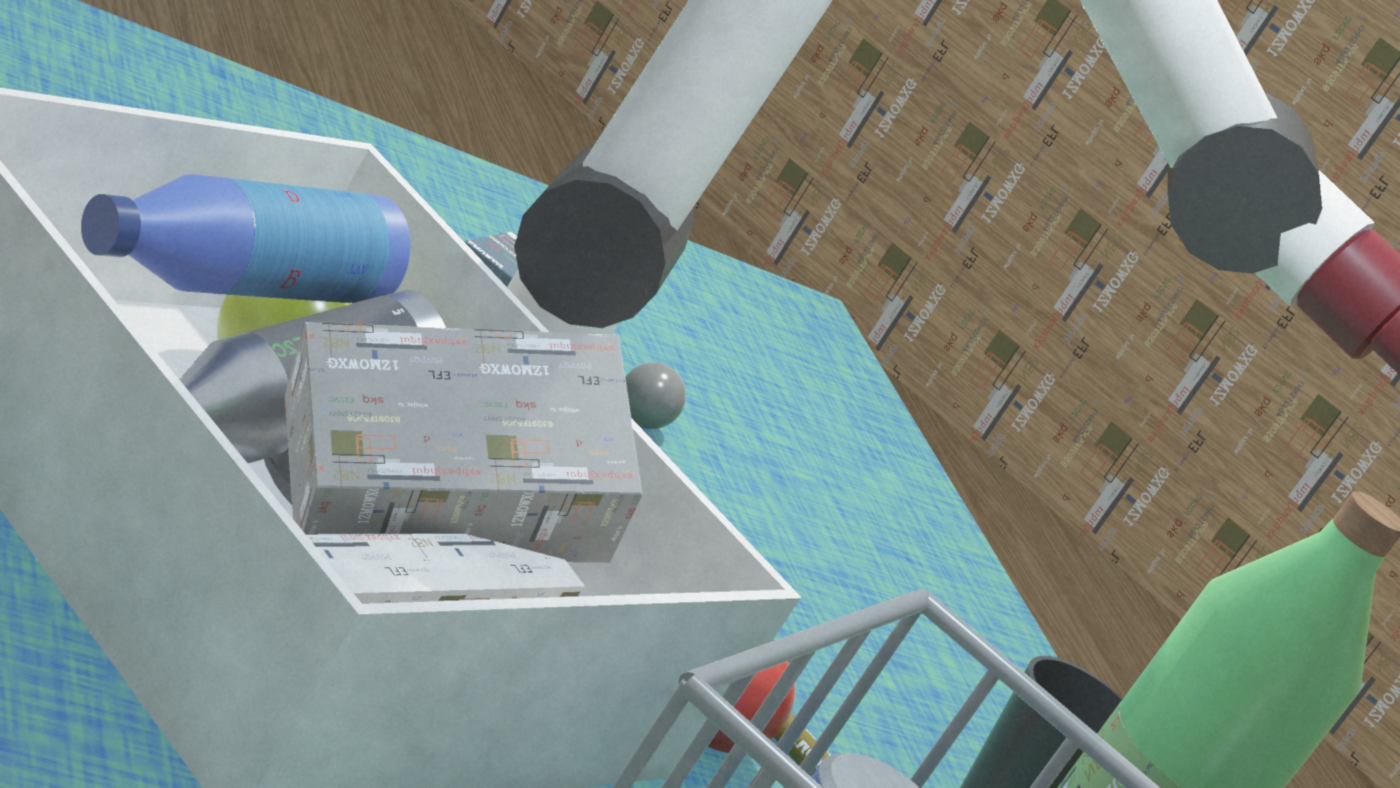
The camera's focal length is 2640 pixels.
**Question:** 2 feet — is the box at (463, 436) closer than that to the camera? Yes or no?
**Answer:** no

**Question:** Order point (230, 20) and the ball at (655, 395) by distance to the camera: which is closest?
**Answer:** the ball at (655, 395)

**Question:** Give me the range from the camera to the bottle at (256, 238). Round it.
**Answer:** 4 feet

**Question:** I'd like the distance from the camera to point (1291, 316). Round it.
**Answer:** 15 feet

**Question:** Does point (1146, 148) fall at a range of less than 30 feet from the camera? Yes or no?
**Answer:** yes

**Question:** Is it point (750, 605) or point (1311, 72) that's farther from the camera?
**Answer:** point (1311, 72)

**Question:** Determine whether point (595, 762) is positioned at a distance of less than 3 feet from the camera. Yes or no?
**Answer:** no

